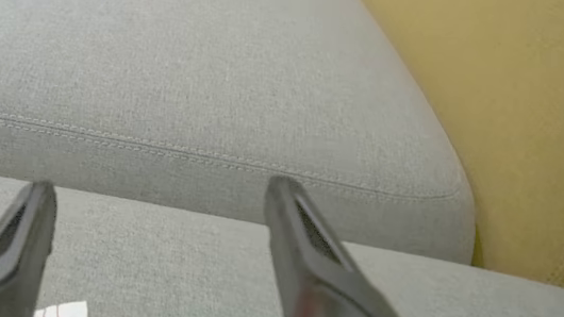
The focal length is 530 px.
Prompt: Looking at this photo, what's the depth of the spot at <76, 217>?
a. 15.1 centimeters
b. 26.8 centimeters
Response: b

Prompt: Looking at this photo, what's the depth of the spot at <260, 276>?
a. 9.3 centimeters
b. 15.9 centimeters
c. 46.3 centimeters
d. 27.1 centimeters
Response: d

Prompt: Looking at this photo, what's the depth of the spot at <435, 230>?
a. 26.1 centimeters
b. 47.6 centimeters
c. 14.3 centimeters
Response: b

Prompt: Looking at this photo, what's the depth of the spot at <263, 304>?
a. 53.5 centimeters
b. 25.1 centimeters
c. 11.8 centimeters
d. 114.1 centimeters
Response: b

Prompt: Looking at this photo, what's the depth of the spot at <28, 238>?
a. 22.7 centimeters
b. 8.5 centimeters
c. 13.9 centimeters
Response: b

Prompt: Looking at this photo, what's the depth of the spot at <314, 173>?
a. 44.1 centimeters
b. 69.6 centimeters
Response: a

